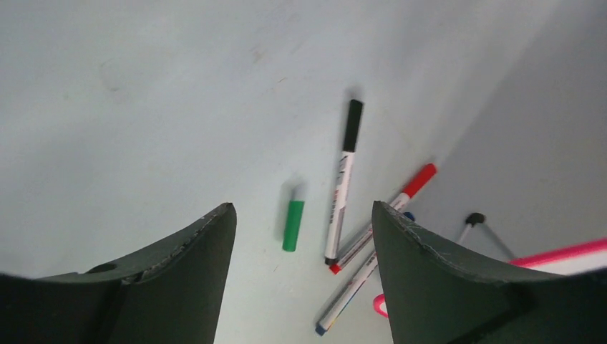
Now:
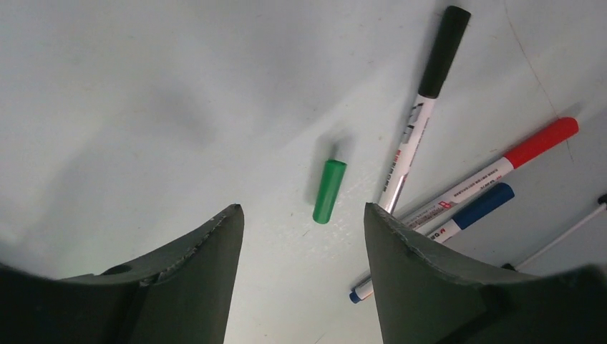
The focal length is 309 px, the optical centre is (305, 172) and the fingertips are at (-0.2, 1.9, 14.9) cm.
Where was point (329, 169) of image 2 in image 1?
[292, 206]
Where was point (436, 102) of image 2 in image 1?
[354, 155]
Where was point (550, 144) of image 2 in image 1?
[425, 182]
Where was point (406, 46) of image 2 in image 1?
[330, 122]
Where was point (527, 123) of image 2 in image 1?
[409, 169]
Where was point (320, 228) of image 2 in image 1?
[287, 260]
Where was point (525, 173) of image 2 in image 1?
[418, 203]
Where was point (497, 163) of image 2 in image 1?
[399, 197]
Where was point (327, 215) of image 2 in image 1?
[294, 245]
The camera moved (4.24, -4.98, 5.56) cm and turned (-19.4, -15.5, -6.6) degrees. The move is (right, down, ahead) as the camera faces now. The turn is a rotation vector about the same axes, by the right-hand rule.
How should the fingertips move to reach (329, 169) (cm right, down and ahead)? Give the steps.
In image 1: (292, 206)
Lens distortion: small
Corrected for the turn = (292, 206) rotated by (19.4, 15.5, 6.6) degrees = (380, 102)
Parallax in y = 102 - 169 = -67 px
Pixels from centre = 102 - 172 = -70 px
Depth = (focal length * move down - pixels from centre * move ahead) / parallax = (309 * (-4.98) - (-70) * 5.56) / (-67) = (-1538.82 - (-389.2)) / (-67) = -1149.62 / (-67) = 17.2 cm
Right of the camera = (x - centre x) * depth / focal length = (329 - 305) * 17.2 / 309 = 1.3 cm
Down from the camera = (y - centre y) * depth / focal length = (169 - 172) * 17.2 / 309 = -0.2 cm
Offset = (right, down, depth) - fingertips = (1.3, -0.2, 17.2) - (-0.2, 1.9, 14.9) = (1.5, -2.1, 2.3) cm
Between the fingers? no
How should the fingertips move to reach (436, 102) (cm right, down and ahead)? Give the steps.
In image 1: (354, 155)
Lens distortion: small
Corrected for the turn = (354, 155) rotated by (19.4, 15.5, 6.6) degrees = (464, 49)
Parallax in y = 49 - 102 = -53 px
Pixels from centre = 49 - 172 = -123 px
Depth = (focal length * move down - pixels from centre * move ahead) / parallax = (309 * (-4.98) - (-123) * 5.56) / (-53) = (-1538.82 - (-683.88)) / (-53) = -854.94 / (-53) = 16.1 cm
Right of the camera = (x - centre x) * depth / focal length = (436 - 305) * 16.1 / 309 = 6.8 cm
Down from the camera = (y - centre y) * depth / focal length = (102 - 172) * 16.1 / 309 = -3.6 cm
Offset = (right, down, depth) - fingertips = (6.8, -3.6, 16.1) - (-0.2, 1.9, 14.9) = (7.0, -5.5, 1.2) cm
Between the fingers? no
